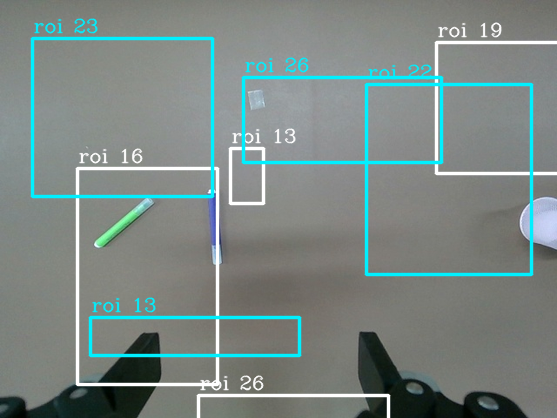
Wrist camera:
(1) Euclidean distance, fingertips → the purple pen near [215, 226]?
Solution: 43.7cm
